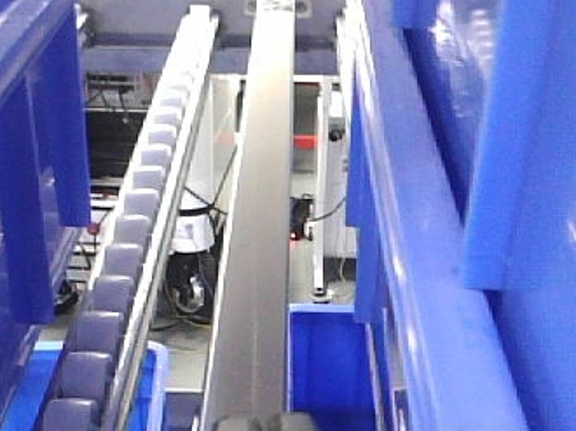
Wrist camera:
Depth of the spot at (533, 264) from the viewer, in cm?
around 18 cm
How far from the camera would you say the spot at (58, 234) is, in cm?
around 48 cm
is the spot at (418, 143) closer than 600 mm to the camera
yes
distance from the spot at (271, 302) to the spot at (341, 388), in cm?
around 65 cm
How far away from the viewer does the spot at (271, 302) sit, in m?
around 0.46 m
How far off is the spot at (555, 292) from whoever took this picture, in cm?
around 16 cm
